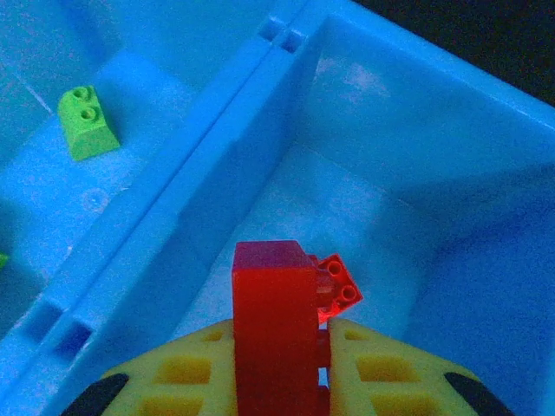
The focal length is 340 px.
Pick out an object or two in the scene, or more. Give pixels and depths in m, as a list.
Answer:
- smaller red lego [340, 290]: 0.197 m
- green lego [87, 121]: 0.203 m

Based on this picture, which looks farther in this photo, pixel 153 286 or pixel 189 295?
pixel 189 295

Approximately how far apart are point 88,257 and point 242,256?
5.3 cm

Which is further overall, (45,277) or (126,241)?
(45,277)

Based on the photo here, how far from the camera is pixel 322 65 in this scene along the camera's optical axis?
0.580 feet

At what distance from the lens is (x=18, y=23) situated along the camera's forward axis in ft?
0.604

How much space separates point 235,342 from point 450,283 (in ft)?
0.539

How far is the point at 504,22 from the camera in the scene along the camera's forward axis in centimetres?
22.5

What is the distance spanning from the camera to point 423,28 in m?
0.253

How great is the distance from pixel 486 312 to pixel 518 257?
0.029 meters

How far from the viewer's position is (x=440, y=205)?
8.69 inches

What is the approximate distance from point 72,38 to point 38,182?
9.6 cm

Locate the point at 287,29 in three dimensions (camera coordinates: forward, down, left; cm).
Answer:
(14.4, -7.7, -0.4)

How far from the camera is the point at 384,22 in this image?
0.151m

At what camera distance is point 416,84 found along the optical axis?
158mm

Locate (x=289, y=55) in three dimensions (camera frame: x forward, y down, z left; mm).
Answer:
(140, -65, -4)

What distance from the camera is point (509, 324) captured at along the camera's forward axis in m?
0.139

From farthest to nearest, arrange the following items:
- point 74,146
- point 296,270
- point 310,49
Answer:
point 74,146
point 310,49
point 296,270
